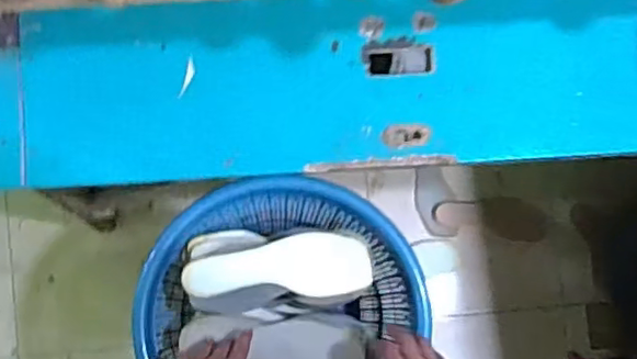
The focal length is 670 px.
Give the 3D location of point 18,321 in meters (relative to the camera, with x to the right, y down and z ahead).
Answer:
(-0.645, 0.302, 1.372)

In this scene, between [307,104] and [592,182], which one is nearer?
[307,104]

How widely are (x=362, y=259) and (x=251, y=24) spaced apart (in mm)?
340

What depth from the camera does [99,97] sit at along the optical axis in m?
0.89

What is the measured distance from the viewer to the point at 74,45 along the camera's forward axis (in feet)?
2.90

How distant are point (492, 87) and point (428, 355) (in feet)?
1.19

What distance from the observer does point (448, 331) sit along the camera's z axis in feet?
4.84

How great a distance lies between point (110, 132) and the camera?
34.70 inches

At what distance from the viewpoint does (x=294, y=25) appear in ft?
2.98

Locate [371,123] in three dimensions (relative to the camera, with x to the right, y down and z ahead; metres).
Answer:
(0.067, -0.069, 0.893)

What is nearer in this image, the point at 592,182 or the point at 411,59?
the point at 411,59

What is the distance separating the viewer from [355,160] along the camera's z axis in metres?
0.89

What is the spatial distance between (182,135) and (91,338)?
2.341 feet

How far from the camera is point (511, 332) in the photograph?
4.737ft

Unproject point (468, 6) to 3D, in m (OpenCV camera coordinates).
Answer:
(0.189, -0.215, 0.903)

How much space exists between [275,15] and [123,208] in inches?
26.78

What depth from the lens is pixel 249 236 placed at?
0.89m

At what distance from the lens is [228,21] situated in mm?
907

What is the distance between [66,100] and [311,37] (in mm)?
332

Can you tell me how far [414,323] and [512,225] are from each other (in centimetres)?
65.5
